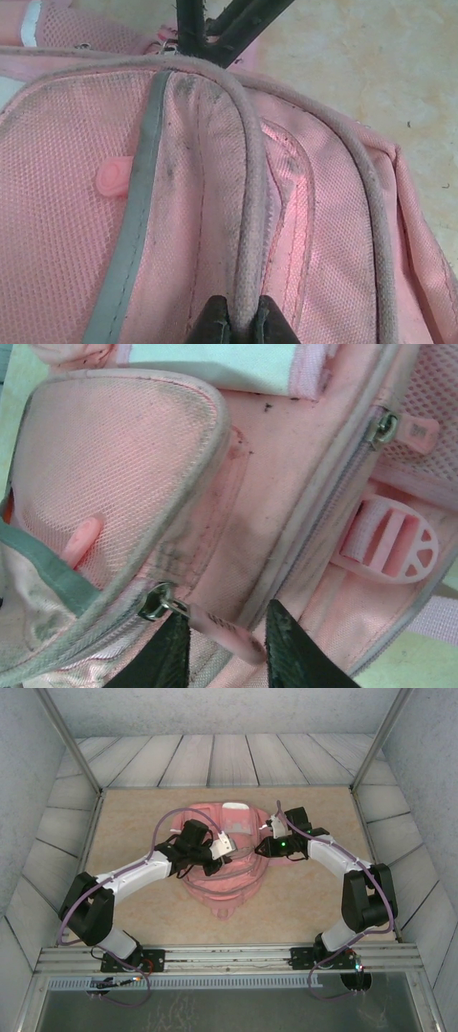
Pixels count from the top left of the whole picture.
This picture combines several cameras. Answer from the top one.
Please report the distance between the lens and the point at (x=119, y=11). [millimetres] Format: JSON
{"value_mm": 347}
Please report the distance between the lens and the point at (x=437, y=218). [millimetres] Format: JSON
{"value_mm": 237}
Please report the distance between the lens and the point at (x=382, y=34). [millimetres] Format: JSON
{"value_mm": 311}
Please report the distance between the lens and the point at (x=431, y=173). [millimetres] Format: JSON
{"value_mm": 253}
